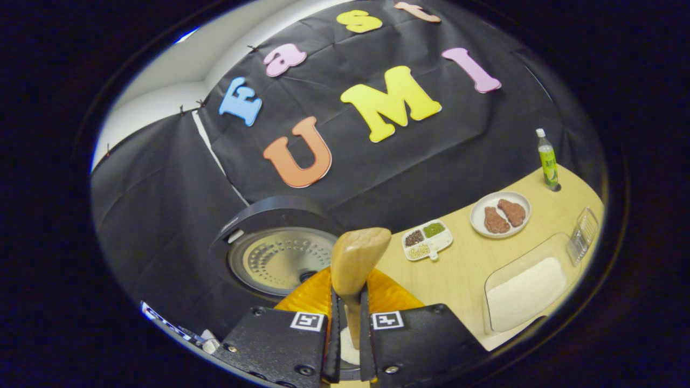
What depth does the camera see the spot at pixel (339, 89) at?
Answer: 0.615 m
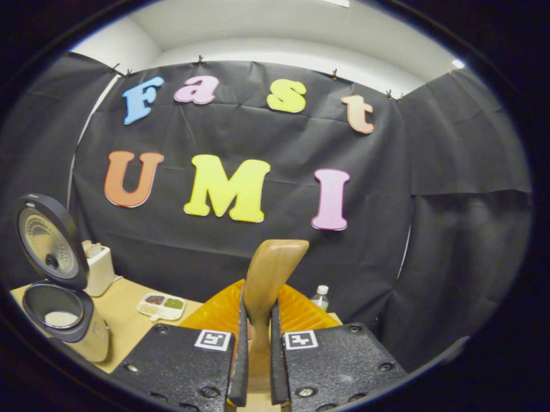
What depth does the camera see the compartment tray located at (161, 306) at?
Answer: 0.469 m
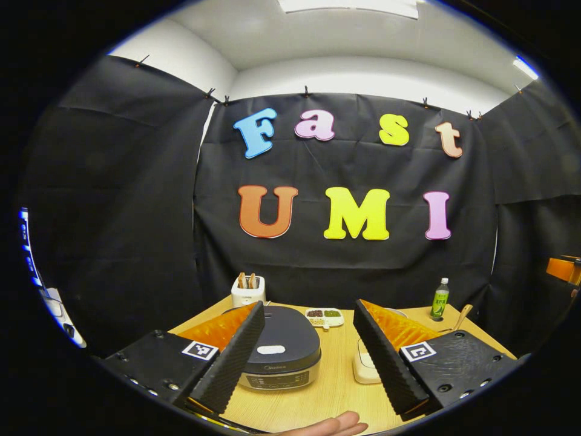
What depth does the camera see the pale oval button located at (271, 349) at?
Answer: 0.289 m
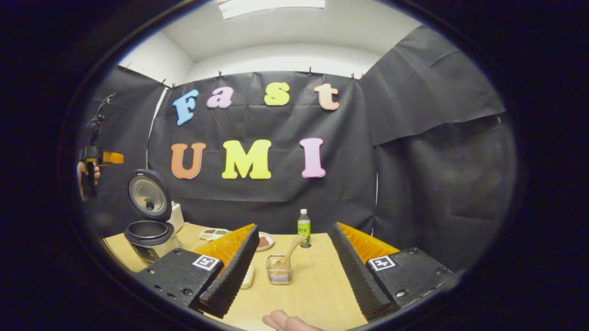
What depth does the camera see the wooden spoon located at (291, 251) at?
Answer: 0.436 m
